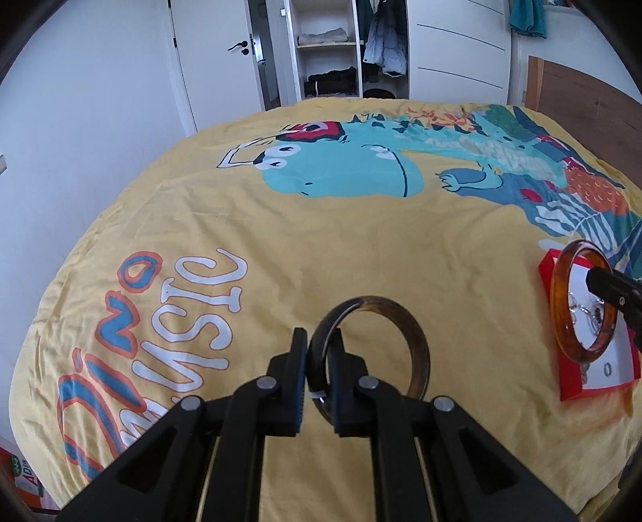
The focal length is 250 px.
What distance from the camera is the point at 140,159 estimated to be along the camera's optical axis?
133.3cm

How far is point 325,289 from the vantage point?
0.898ft

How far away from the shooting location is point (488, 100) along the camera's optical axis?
1007 mm

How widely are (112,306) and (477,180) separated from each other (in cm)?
68.7

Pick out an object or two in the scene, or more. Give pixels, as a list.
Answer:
- thin dark brown bangle (401, 317)
- box (570, 379)
- amber bangle (562, 305)

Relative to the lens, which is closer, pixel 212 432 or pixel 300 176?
pixel 212 432

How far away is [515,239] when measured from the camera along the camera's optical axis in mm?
289

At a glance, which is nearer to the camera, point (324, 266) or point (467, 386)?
point (467, 386)

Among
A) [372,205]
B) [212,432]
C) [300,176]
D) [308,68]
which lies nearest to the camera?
[212,432]

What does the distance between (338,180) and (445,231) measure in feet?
0.689

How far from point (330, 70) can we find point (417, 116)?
1.010 metres

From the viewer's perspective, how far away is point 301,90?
47.01 inches

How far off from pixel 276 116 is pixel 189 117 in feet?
4.989

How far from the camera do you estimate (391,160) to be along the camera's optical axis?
1.553ft

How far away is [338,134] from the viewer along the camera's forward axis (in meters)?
0.595

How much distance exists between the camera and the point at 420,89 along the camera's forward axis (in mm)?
1069

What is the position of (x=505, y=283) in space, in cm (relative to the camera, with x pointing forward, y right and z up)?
(24.7, 23.8, -1.6)

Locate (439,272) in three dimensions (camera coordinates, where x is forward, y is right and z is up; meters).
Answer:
(0.273, 0.147, -0.002)
